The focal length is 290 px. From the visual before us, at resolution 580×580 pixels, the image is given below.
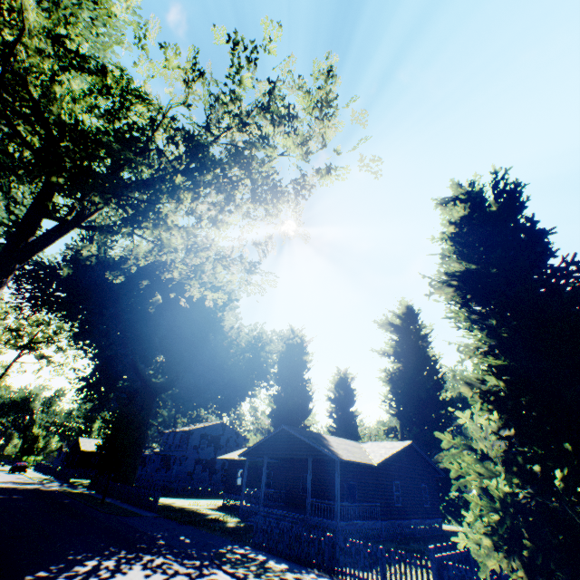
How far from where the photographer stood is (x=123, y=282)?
115ft

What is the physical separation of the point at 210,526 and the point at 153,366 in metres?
28.0

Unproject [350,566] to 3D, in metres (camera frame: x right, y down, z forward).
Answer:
(2.33, 10.70, 11.20)

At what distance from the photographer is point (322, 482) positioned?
25141mm

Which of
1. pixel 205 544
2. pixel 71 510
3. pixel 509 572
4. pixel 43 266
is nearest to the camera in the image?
pixel 509 572

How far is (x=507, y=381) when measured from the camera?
9297 millimetres

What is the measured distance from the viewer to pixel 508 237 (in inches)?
460

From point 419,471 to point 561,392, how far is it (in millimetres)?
22430

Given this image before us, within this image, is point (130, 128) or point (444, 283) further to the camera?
point (444, 283)

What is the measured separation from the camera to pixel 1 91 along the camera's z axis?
7145mm

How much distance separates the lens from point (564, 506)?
21.3 ft

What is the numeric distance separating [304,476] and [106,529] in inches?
741

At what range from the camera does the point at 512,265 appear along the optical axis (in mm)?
10891

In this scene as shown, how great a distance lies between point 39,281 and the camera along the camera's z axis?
2942 centimetres

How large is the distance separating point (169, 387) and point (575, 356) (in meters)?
35.9

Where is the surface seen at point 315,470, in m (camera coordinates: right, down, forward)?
(2.32, 16.25, 26.06)

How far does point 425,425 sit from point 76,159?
124 feet

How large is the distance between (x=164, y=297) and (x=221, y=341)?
10.1m

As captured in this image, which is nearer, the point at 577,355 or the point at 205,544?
the point at 577,355

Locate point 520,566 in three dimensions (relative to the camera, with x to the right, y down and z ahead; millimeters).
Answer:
(6269, 7526, 7883)

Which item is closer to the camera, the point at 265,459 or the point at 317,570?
the point at 317,570

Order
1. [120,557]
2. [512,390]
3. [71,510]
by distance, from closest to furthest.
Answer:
[512,390] < [120,557] < [71,510]

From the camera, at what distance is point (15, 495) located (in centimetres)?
2530
